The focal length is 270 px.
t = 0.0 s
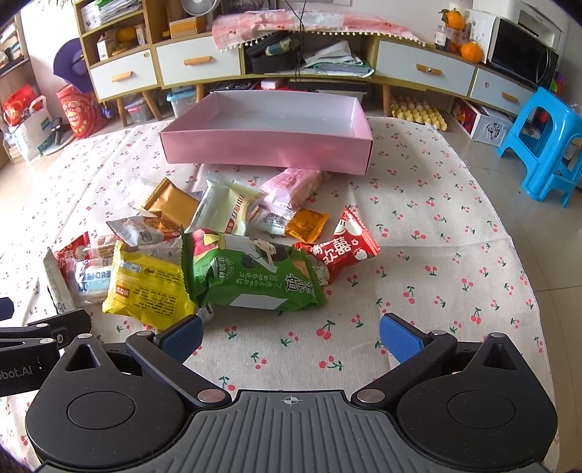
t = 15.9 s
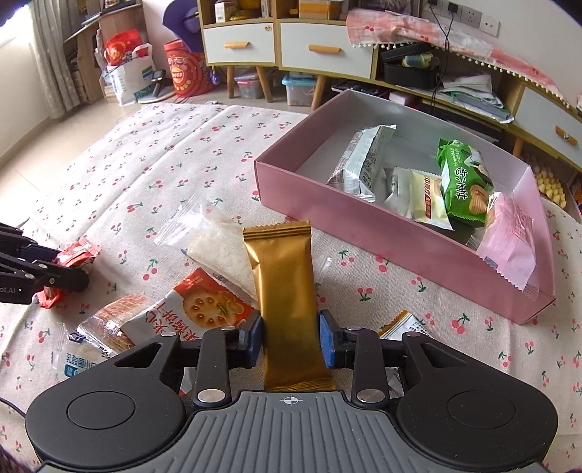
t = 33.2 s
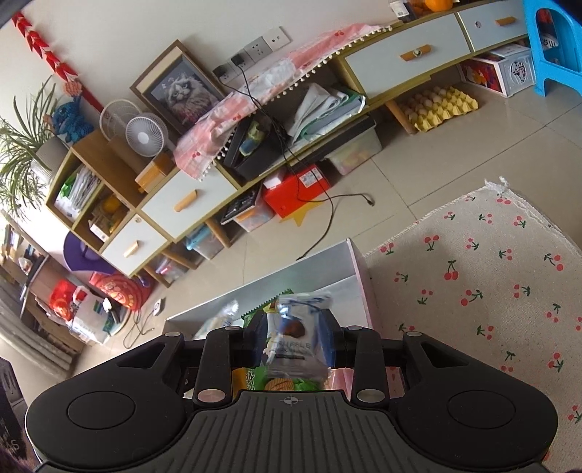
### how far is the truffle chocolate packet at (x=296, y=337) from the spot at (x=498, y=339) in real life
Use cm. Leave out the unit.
13.9

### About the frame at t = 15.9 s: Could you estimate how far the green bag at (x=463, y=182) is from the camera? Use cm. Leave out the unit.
19.0

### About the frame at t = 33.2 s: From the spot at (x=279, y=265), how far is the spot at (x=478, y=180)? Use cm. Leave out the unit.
67.4

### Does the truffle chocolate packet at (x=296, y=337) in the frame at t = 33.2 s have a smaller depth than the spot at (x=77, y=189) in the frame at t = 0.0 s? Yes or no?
Yes.

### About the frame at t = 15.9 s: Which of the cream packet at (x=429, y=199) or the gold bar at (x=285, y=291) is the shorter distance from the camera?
gold bar

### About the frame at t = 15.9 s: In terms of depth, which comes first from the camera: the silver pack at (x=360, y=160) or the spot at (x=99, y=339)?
spot at (x=99, y=339)

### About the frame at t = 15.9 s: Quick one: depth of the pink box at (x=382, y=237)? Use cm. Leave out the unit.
18.2

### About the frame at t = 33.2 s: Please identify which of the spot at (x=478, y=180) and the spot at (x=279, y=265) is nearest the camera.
spot at (x=478, y=180)

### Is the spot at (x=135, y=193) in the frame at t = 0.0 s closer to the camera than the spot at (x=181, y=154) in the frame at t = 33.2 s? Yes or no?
Yes.

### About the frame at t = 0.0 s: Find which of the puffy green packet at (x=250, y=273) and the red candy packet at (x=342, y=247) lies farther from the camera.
red candy packet

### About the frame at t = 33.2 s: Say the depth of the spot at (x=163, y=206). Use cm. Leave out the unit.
96.9

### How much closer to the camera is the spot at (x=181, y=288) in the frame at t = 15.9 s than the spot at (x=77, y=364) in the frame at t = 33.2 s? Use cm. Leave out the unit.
156.4

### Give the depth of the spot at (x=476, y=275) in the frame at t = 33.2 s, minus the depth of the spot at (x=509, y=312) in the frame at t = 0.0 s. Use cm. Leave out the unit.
-3.3

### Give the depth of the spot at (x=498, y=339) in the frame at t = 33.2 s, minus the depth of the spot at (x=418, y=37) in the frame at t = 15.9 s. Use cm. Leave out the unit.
-47.5

